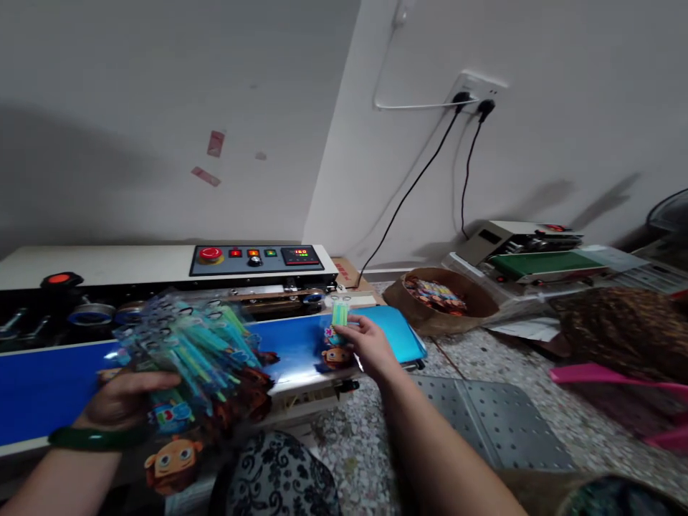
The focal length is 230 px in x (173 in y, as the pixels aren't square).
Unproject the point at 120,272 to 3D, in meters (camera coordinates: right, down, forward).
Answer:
(-0.370, 0.033, 0.335)

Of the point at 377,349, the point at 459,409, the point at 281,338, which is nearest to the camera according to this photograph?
the point at 377,349

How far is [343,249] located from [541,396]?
1074mm

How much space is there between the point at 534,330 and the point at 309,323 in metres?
1.177

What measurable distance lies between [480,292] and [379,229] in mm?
610

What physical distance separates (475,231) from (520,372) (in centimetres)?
82.3

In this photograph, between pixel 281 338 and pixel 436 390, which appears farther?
pixel 436 390

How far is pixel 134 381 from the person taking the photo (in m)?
0.176

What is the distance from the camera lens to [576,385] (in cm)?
103.9

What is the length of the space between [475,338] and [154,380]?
128.6cm

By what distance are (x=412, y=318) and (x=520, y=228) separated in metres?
0.707

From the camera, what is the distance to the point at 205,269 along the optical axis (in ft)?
1.278

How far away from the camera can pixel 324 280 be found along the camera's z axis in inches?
19.51

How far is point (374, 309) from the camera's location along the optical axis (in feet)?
1.793

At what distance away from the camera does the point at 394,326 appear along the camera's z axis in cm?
50.0

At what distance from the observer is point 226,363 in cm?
21.2

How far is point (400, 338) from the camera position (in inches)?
18.57

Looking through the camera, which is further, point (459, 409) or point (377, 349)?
point (459, 409)

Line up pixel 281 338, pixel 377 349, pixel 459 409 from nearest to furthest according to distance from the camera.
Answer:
1. pixel 377 349
2. pixel 281 338
3. pixel 459 409

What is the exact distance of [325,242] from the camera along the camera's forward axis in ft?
3.011

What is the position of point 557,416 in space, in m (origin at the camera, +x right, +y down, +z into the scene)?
(0.760, 0.761, 0.910)

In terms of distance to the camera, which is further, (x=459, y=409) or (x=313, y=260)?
(x=459, y=409)

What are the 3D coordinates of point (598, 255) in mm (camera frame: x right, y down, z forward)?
(1199, -19, 1212)
